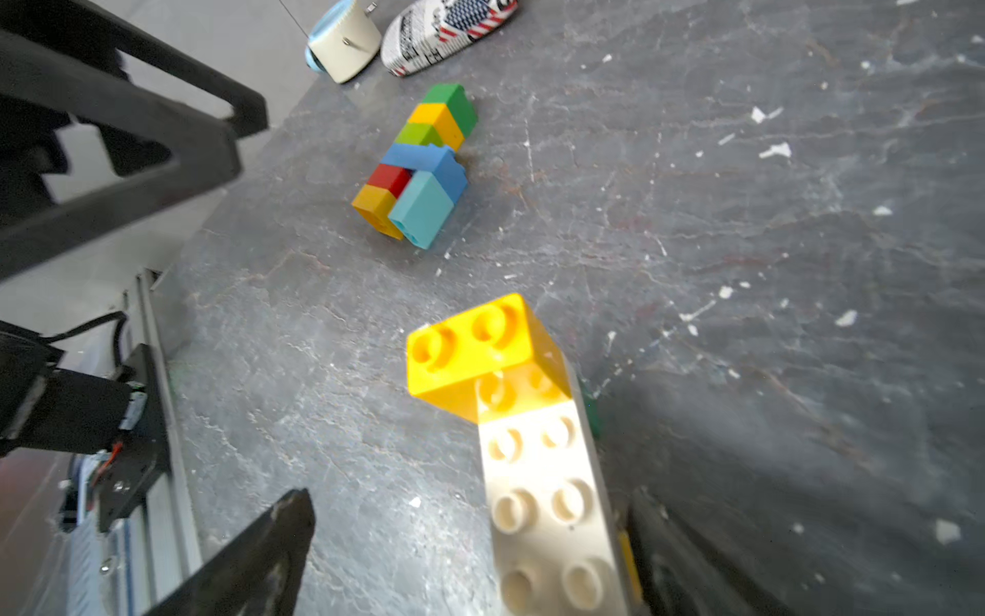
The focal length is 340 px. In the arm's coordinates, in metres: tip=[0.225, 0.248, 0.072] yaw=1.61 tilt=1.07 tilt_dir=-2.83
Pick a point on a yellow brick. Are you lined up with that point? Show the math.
Yellow brick: at (432, 114)
Spot straight below the gripper: (476, 505)
Offset right in the image ≈ -0.050 m
Offset up in the image ≈ 0.243 m
Image right, in the arm's axes = (cos(yaw), sin(yaw)) = (cos(1.61), sin(1.61)) = (-0.039, 0.999)
Image up, in the arm's axes = (-sin(yaw), cos(yaw)) = (-0.999, -0.039)
Move = offset right * image right + offset up * image up = -0.050 * (-0.039, 0.999) + 0.243 * (-0.999, -0.039) = (-0.241, -0.059) m
Goal = tip + move = (0.225, 0.248) + (-0.241, -0.059) = (-0.016, 0.189) m
Length of the move = sqrt((-0.241)^2 + (-0.059)^2) = 0.248 m
Lined up (within 0.02 m)? 0.248 >= 0.02, so no
